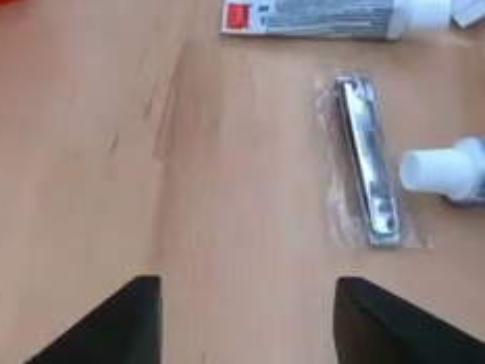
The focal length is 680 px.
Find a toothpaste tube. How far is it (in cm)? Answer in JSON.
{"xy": [348, 11], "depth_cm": 30.5}
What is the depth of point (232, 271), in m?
0.238
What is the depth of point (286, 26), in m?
0.309
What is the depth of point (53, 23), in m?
0.310
